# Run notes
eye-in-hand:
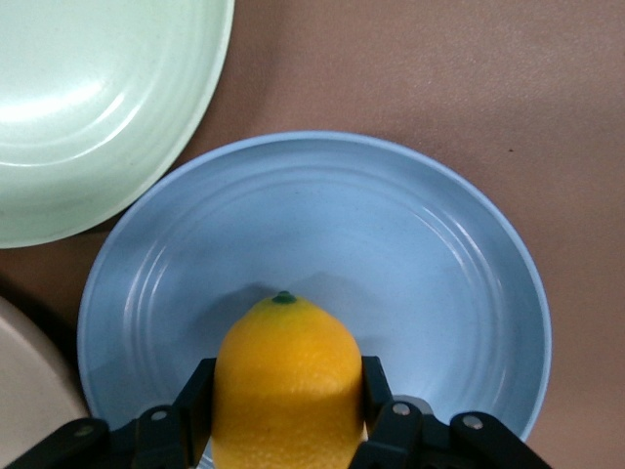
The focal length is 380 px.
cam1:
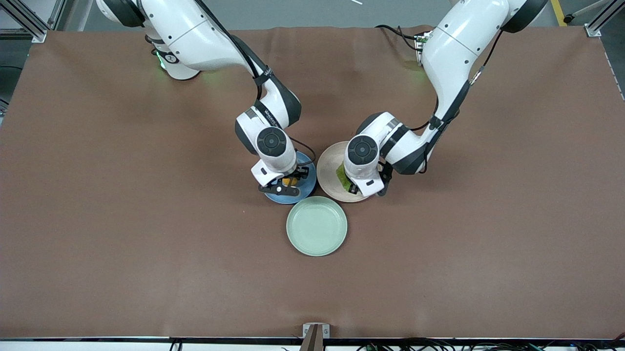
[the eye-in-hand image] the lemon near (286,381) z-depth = 12.2 cm
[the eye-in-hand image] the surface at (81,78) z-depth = 14.7 cm
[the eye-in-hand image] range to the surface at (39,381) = 16.1 cm
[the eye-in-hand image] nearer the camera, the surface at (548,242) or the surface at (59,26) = the surface at (59,26)
